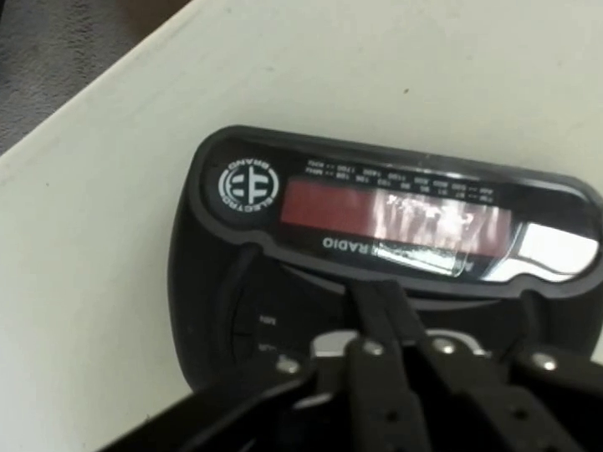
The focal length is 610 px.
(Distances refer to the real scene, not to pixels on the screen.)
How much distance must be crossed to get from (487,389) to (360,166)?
0.10m

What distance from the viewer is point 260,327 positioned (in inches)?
7.47

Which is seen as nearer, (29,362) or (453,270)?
(453,270)

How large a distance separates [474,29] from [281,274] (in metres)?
0.10

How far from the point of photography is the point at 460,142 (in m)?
0.21

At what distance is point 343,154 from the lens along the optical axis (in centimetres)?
19.6

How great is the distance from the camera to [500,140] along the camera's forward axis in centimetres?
20.7

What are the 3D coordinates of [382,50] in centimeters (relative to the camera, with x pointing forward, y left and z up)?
(19.8, -2.5, 5.6)

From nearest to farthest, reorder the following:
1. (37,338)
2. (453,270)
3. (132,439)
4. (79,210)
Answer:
(132,439), (453,270), (79,210), (37,338)

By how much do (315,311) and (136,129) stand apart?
0.09 metres

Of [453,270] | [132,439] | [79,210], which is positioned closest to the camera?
[132,439]

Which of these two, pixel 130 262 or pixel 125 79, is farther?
pixel 130 262

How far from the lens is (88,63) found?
87.0cm

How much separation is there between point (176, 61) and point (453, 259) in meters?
0.11

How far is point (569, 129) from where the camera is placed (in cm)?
20.5

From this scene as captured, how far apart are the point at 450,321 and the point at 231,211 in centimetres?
7.3

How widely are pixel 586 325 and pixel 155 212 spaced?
0.15 meters

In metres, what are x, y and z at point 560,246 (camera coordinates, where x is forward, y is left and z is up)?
(0.187, -0.077, -0.006)

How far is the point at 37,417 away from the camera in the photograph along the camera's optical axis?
0.906 ft

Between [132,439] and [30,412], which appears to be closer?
[132,439]

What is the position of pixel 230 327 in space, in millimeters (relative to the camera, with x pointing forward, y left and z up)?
(192, 23, -32)

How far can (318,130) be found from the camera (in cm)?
21.0

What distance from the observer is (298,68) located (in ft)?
0.66
